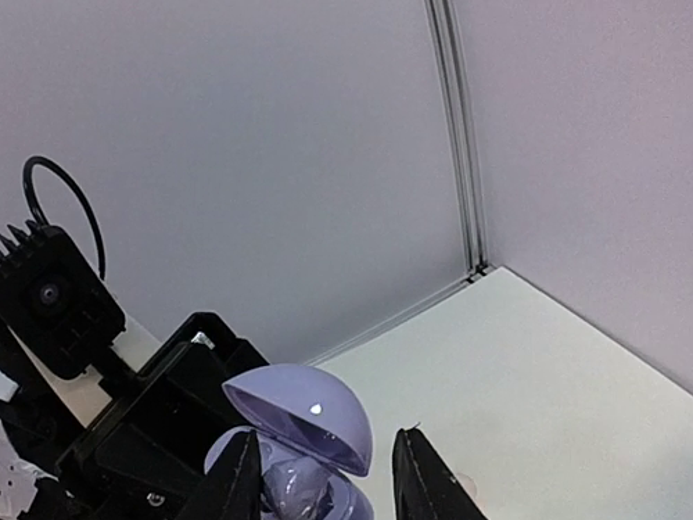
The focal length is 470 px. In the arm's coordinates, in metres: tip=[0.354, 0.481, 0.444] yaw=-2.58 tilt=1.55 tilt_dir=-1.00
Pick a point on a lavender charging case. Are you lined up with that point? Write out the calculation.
Lavender charging case: at (305, 412)
Where the gripper would land, going straight down: (331, 463)
Error right in the picture ≈ -0.003 m
Error up in the picture ≈ 0.008 m
Picture right, in the arm's axes = (cos(yaw), sin(yaw)) = (cos(-2.58), sin(-2.58)) = (-0.846, -0.533)
Picture up, in the arm's axes = (-sin(yaw), cos(yaw)) = (0.533, -0.846)
Move = error right * picture right + error up * picture up = -0.003 * (-0.846, -0.533) + 0.008 * (0.533, -0.846) = (0.007, -0.005) m
Goal = tip + move = (0.354, 0.481) + (0.007, -0.005) = (0.361, 0.476) m
Length of the move = sqrt(0.007^2 + (-0.005)^2) = 0.009 m
Lined up (within 0.02 m)? 0.009 < 0.02, so yes
